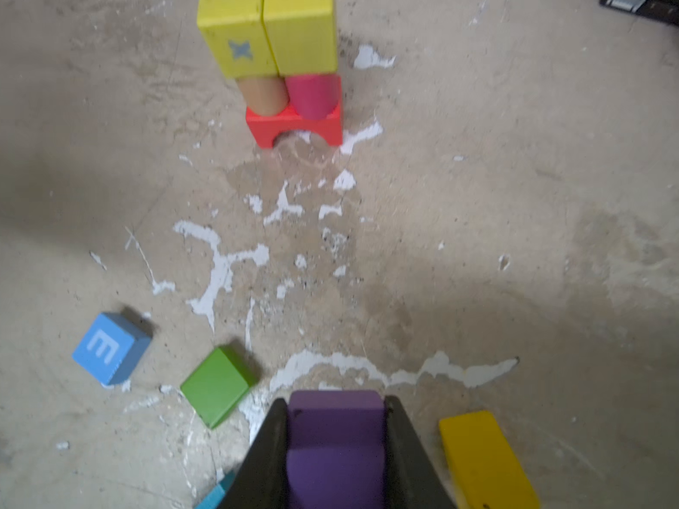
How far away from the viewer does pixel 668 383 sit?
161 millimetres

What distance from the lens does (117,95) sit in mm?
228

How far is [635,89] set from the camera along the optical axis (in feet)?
0.663

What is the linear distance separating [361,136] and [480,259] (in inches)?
4.35

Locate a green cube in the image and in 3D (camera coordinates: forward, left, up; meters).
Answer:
[216, 385], at (0.159, 0.068, -0.068)

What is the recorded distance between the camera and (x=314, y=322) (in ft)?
0.586

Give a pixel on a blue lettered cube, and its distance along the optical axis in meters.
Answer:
(110, 348), 0.167 meters

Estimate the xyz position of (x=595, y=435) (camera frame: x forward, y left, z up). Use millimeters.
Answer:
(158, -134, -89)

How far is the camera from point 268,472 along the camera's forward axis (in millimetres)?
67

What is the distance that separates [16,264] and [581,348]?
14.56 inches

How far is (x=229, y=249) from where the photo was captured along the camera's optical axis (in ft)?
0.632

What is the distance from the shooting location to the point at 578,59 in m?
0.210

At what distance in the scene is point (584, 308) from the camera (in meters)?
0.172

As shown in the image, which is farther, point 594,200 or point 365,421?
point 594,200

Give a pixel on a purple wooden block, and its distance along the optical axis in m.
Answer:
(336, 455), 0.081 m

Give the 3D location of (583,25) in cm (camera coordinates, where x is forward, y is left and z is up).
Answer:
(21.7, -17.9, 15.8)

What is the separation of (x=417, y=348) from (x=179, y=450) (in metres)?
0.150

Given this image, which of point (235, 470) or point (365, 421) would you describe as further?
point (235, 470)

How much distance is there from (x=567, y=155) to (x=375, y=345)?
0.561 feet

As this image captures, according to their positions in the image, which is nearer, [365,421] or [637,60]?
[365,421]
